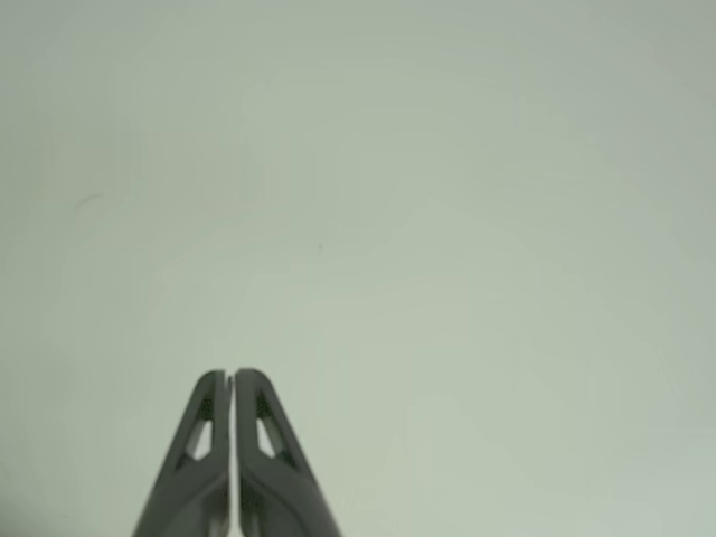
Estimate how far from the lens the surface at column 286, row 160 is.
557 mm.
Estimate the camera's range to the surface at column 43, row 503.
659 mm.
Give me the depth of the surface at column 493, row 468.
780 mm.
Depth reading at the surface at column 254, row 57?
514 mm.
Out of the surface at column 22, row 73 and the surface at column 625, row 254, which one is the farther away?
The surface at column 625, row 254.
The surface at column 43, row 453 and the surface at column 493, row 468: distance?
612 mm.
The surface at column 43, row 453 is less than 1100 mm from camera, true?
Yes.
